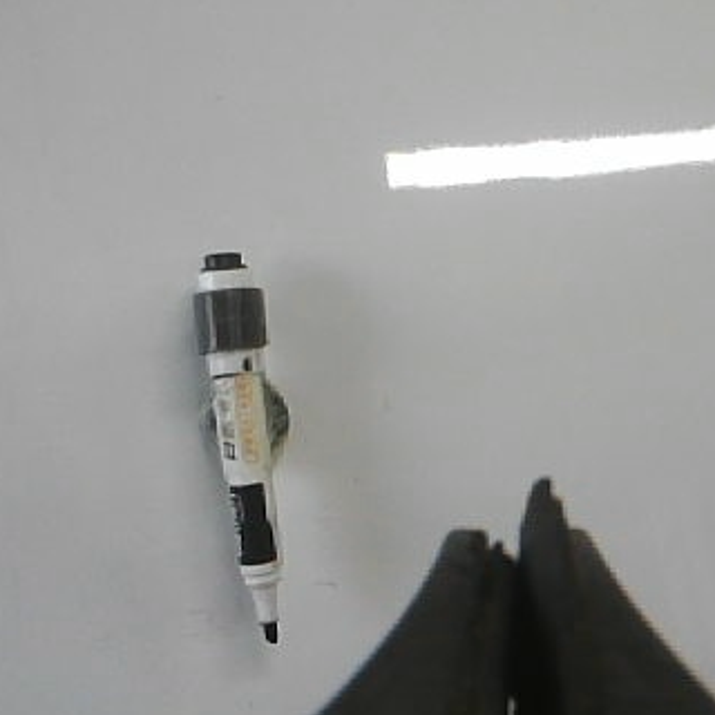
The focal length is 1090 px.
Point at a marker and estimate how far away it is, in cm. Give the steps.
Position in the image: (231, 316)
Edges: (224, 252), (257, 619)
Size in pixels = √((257 - 224)² + (619 - 252)²) = 368 px
Actual size ≈ 13.5 cm
Distance = focal length × actual size / size in pixels = 1090 × 13.5 / 368 = 40.0 cm
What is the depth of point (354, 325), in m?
0.417
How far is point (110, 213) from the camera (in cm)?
40.2
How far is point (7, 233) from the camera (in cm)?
39.8
